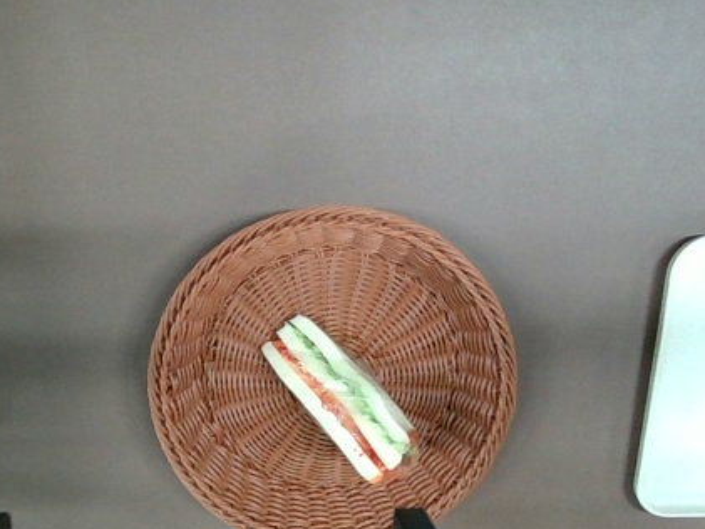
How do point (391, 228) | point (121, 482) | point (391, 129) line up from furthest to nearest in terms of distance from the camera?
point (121, 482) > point (391, 129) > point (391, 228)

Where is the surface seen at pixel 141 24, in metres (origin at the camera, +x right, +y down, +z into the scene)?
(-0.162, -0.184, 0.494)

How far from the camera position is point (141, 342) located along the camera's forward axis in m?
0.544

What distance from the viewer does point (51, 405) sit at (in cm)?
54.7

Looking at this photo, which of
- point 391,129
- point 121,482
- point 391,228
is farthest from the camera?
point 121,482

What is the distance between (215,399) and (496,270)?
264 millimetres

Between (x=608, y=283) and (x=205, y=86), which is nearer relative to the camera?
(x=205, y=86)

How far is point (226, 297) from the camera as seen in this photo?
52.7 cm

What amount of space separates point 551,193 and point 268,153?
0.769ft

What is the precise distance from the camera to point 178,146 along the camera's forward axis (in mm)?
514

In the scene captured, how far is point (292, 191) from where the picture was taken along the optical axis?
532mm

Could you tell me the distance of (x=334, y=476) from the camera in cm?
57.1

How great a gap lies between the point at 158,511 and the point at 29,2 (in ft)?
1.463

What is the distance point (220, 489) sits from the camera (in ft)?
1.744

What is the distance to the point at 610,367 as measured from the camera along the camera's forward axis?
1.956 ft

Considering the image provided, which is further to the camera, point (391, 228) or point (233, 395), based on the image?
point (233, 395)

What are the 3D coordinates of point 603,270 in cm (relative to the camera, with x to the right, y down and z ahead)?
(21.2, 0.6, 57.6)

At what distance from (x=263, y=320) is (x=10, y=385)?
23.4 centimetres

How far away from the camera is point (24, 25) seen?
48.4cm

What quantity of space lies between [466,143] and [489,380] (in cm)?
19.4

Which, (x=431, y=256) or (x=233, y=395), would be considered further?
(x=233, y=395)

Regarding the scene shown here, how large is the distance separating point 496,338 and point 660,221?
0.179m

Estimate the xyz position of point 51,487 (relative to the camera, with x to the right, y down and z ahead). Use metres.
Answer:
(-0.278, 0.207, 0.563)
